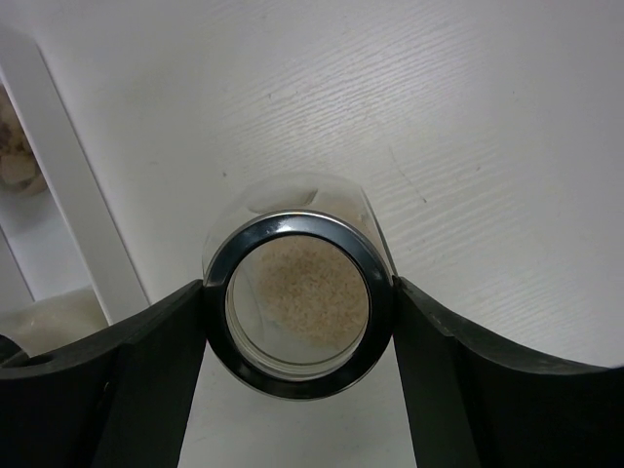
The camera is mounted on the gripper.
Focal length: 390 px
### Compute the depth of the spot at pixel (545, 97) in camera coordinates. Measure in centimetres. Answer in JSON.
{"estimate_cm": 22.4}

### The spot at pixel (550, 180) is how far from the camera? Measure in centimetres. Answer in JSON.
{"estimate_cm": 22.7}

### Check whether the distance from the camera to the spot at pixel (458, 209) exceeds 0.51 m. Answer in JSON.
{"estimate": false}

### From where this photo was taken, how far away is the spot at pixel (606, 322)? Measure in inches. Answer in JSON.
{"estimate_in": 9.0}

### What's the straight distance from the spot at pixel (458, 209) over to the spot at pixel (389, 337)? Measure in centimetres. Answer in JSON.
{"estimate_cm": 12.6}

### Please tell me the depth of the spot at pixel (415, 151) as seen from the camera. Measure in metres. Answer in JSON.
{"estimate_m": 0.231}

